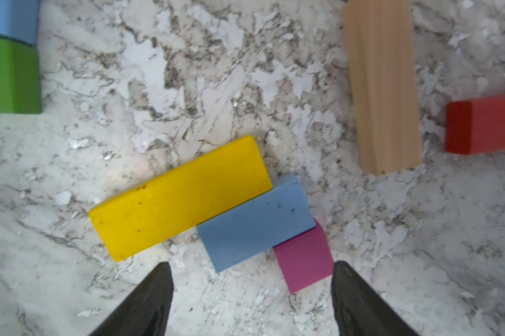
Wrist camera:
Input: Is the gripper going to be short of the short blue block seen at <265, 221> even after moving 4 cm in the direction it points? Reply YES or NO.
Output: NO
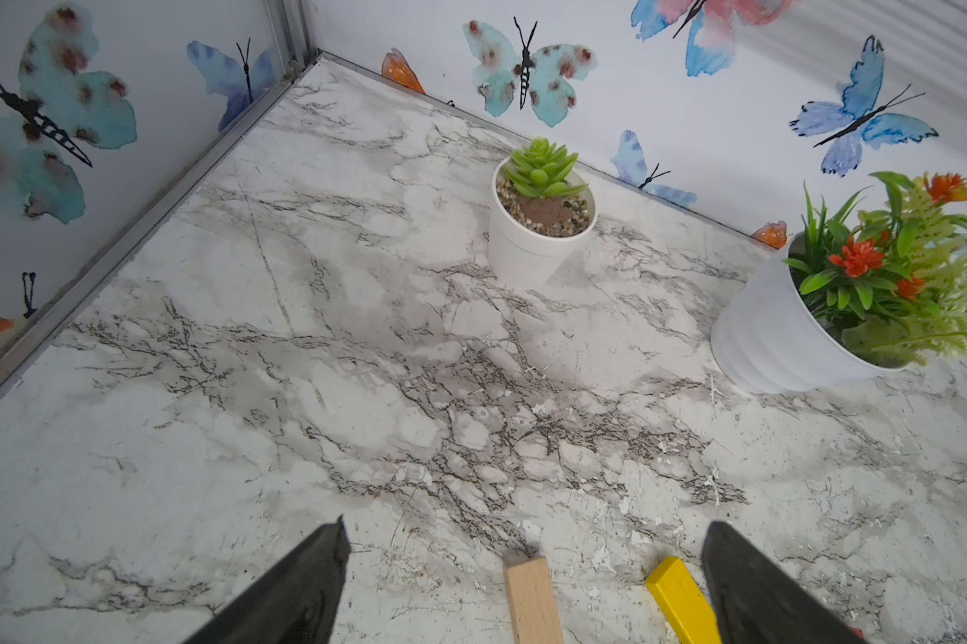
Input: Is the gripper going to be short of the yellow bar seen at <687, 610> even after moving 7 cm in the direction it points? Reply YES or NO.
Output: YES
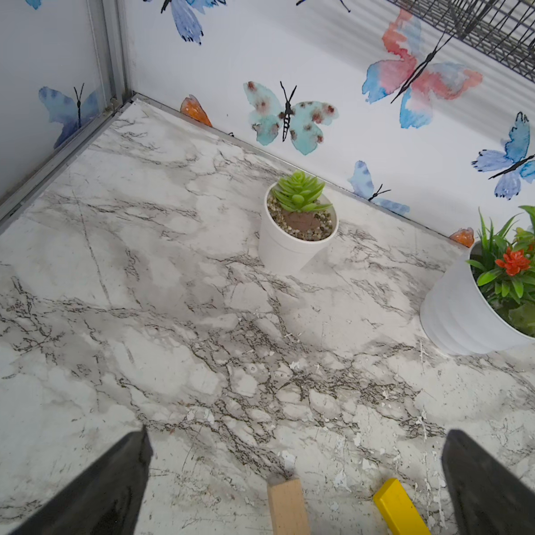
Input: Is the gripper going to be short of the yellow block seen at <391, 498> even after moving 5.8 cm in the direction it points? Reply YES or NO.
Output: YES
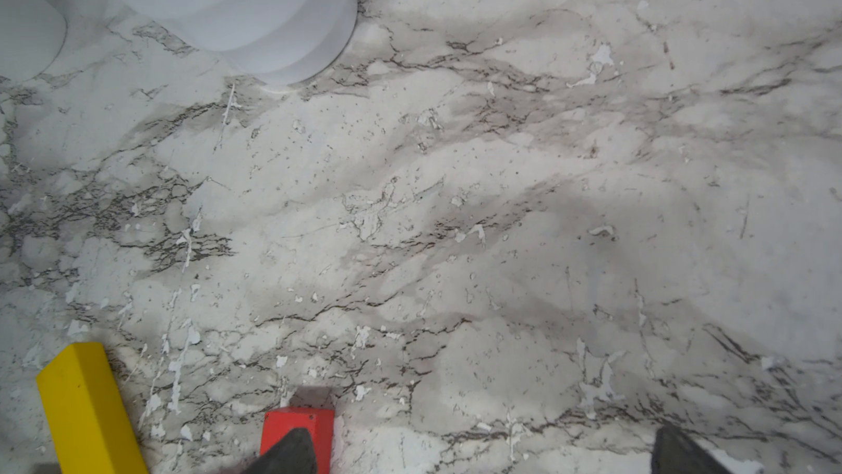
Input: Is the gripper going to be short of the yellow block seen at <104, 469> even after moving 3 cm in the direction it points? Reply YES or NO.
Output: YES
